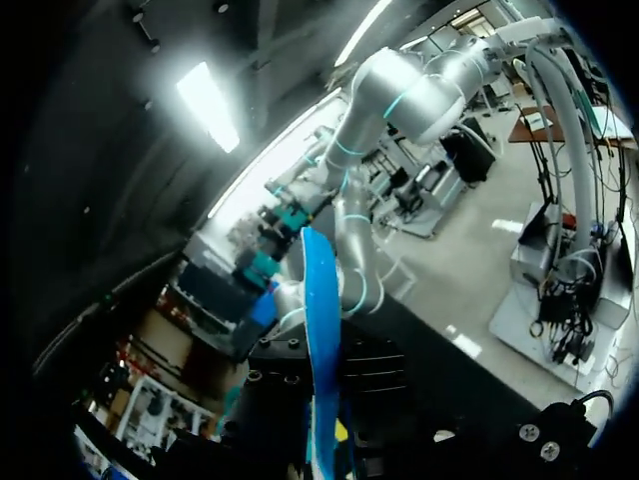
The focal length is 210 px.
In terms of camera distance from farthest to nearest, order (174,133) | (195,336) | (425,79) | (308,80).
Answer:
1. (308,80)
2. (195,336)
3. (174,133)
4. (425,79)

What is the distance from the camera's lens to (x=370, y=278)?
0.458m

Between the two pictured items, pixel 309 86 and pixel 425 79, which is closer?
pixel 425 79

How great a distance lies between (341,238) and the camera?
1.668 ft

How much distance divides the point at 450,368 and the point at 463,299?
983 mm

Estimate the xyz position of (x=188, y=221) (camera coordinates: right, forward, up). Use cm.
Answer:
(-325.2, 424.4, 56.6)

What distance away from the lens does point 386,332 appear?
0.597 m

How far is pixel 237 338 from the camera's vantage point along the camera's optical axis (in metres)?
1.550

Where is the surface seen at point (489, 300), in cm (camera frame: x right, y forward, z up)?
(98.1, 94.5, -32.8)

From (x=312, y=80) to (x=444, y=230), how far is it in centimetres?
453.8

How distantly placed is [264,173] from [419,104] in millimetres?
4620

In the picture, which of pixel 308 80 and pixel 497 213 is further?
pixel 308 80

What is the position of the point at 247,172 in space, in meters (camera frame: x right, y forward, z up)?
(-1.718, 4.247, 1.605)

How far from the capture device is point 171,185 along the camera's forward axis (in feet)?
9.923

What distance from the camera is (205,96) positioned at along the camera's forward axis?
1281 mm

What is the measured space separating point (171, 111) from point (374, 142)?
268.5cm

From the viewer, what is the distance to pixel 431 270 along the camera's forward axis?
153.4cm

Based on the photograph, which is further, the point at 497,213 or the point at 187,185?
the point at 187,185

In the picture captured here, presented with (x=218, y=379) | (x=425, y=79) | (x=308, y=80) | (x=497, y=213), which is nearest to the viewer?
(x=425, y=79)

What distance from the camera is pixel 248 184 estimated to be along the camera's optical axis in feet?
14.373

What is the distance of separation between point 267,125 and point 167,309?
4.377 meters

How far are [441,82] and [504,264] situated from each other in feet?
4.206

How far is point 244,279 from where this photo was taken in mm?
1880
